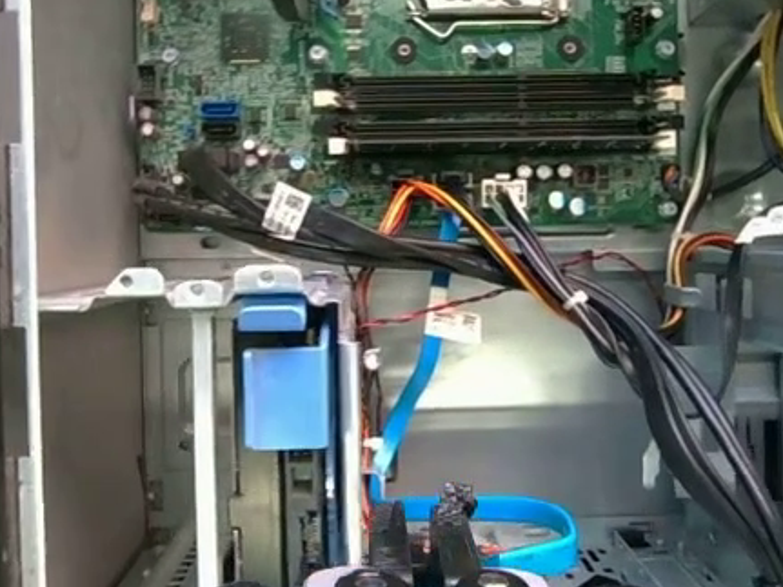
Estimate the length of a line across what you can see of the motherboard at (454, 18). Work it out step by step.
Actual size ≈ 24.1 cm
Endpoints: (137, 18), (676, 18)
Size in pixels = 676 − 137 = 539 px
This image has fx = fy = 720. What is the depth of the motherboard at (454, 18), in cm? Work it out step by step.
Depth = focal length × actual size / size in pixels = 720 × 24.1 / 539 = 32.2 cm
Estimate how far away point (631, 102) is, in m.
0.32
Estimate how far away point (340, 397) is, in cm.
19.5
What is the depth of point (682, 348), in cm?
29.4
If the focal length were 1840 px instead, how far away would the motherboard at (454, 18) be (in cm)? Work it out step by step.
Depth = focal length × actual size / size in pixels = 1840 × 24.1 / 539 = 82.3 cm
